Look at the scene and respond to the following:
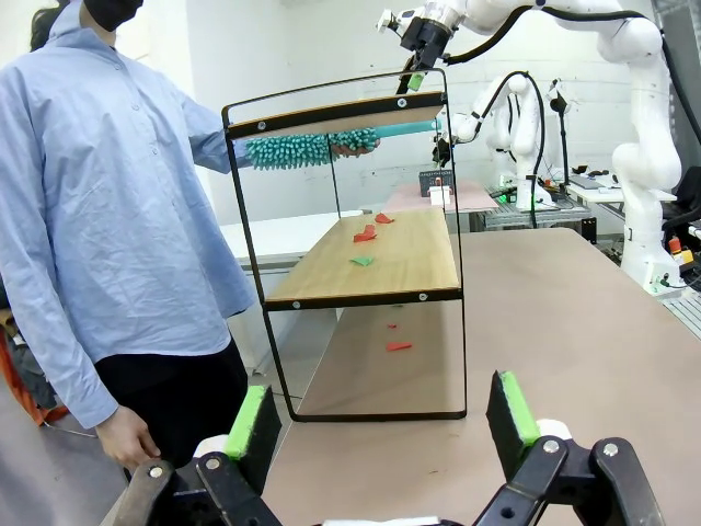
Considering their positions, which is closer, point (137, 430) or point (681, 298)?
point (137, 430)

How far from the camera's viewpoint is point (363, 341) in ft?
2.039

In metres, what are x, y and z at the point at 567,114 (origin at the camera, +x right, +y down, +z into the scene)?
(2.015, -1.434, 3.110)

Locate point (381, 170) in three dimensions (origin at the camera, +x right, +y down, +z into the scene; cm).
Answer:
(28.6, -91.0, 357.9)

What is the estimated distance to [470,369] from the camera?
0.506m

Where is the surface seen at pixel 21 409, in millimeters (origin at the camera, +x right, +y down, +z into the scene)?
(-2130, 906, 1809)

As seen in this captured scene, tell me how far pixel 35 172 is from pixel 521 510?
0.599 m

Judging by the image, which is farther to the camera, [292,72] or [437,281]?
[292,72]

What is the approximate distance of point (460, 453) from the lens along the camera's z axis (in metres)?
0.366

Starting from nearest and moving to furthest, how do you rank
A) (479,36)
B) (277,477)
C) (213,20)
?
1. (277,477)
2. (213,20)
3. (479,36)

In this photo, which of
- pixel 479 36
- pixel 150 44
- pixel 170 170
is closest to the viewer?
pixel 170 170

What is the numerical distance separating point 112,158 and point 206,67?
5.756 feet

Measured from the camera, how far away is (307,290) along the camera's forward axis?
0.413 meters

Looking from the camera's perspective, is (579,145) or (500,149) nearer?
(500,149)

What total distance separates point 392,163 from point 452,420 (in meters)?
3.334

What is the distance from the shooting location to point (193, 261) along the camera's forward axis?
63.9cm

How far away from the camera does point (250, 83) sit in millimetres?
2459

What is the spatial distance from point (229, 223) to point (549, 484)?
2.169m

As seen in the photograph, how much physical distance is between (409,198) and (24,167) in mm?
2023

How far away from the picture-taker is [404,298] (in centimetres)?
37.6

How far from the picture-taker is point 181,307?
1.993 ft

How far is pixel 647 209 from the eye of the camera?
80.0 centimetres

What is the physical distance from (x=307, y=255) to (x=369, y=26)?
343.0 cm
